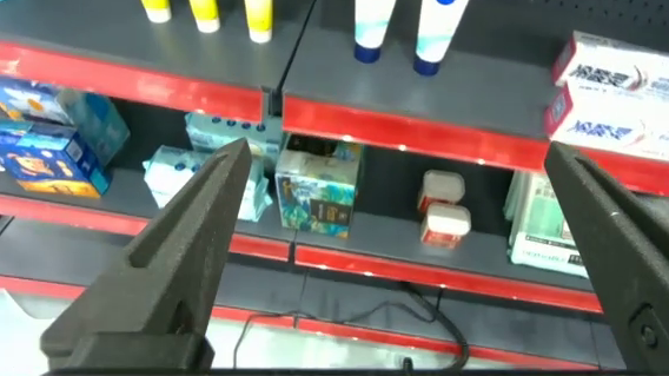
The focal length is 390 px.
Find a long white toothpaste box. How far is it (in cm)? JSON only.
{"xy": [620, 121], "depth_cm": 41.4}
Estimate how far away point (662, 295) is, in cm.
7.6
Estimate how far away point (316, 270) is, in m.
1.093
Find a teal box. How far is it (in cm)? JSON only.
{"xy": [33, 100], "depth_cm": 65.3}
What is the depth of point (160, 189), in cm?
69.9
